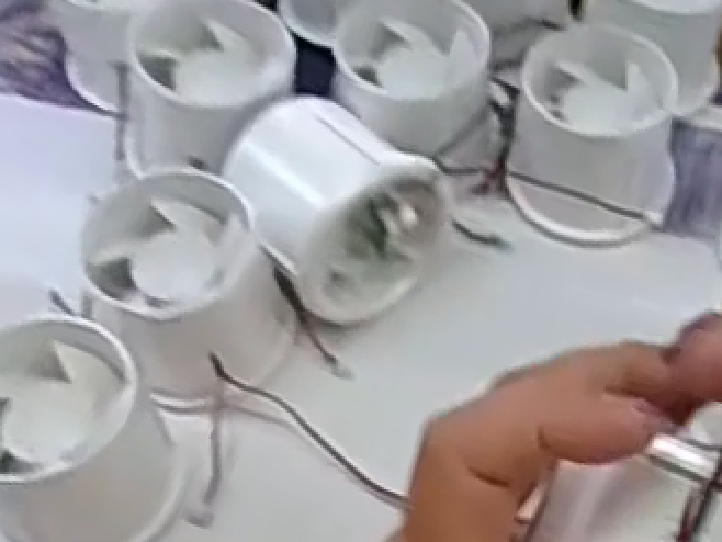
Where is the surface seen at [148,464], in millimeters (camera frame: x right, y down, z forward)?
(-61, 58, 384)

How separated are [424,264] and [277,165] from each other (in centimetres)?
6.1

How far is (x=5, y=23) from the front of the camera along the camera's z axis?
50.7 centimetres

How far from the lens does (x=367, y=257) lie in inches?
15.81

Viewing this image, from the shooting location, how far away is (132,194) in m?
0.38

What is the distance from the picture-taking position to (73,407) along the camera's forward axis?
36.4 centimetres

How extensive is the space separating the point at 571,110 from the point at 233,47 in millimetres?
114

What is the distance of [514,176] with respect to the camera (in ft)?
1.43

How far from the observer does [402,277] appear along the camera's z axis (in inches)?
16.02

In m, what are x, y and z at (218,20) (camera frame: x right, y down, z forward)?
(-0.045, -0.083, 0.434)

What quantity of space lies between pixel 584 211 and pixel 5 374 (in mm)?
188

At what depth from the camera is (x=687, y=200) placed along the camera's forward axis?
43.0 centimetres

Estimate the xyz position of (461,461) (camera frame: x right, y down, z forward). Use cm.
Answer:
(1.9, 3.6, 23.2)

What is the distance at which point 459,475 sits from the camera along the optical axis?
0.763 ft

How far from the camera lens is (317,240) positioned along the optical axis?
0.37m

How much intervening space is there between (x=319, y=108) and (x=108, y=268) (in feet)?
0.27
